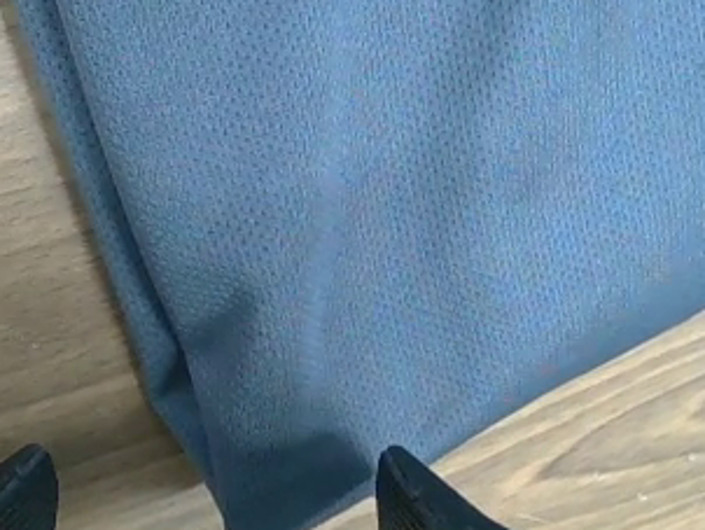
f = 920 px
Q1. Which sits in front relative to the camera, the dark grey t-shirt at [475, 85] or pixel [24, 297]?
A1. pixel [24, 297]

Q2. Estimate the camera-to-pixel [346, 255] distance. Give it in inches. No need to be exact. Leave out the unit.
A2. 6

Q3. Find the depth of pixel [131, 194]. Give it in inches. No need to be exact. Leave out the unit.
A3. 5

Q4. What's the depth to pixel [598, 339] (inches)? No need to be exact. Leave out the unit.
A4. 8

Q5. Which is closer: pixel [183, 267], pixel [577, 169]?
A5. pixel [183, 267]

